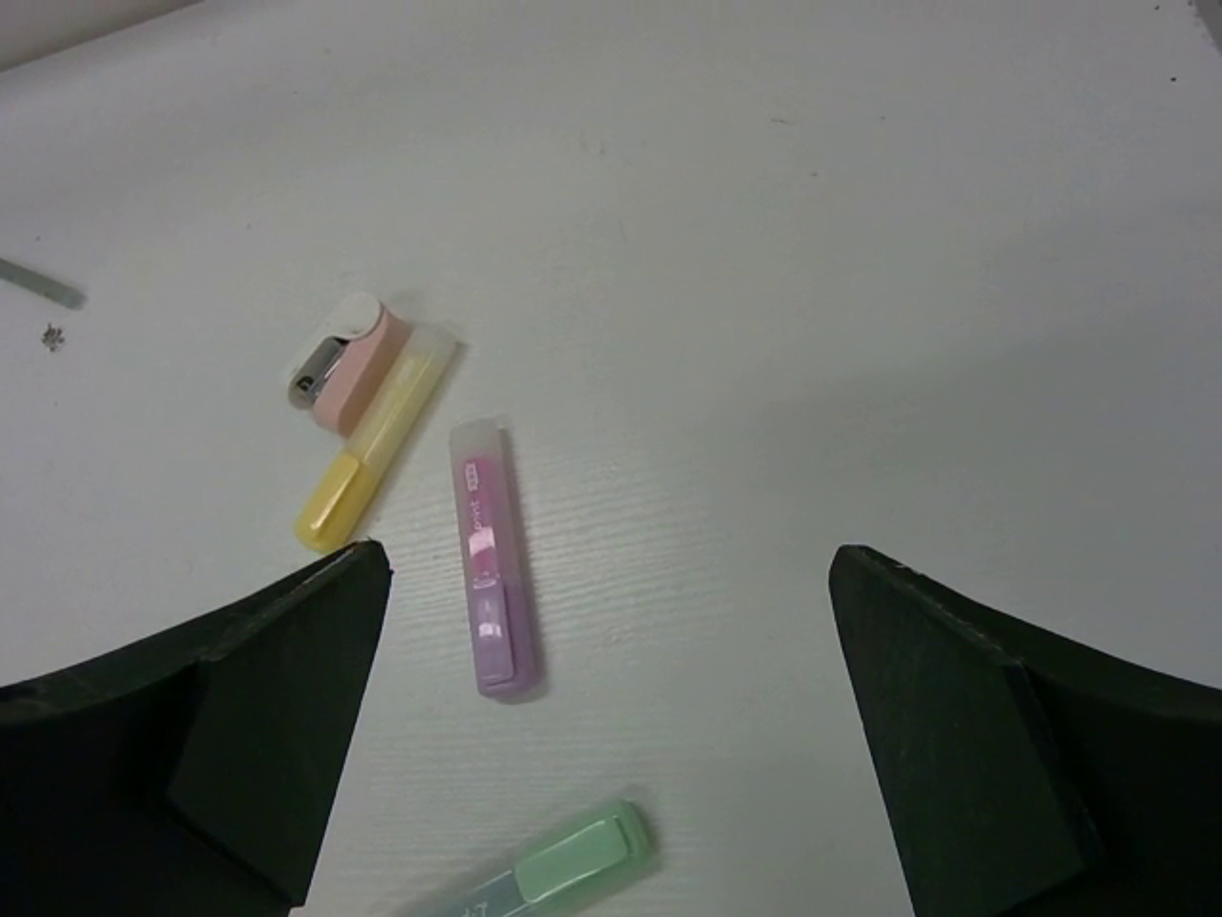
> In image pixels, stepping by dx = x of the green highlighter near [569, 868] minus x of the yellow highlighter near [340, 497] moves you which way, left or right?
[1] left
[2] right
2
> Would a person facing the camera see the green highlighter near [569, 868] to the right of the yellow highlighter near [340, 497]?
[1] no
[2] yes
1
